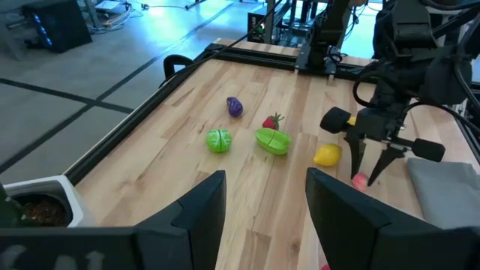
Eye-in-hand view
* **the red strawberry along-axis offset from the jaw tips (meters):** 0.423
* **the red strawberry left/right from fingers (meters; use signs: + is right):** 0.051
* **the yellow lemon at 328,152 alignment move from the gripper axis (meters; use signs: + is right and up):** (0.150, -0.127)
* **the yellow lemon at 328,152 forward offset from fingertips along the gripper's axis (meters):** 0.322
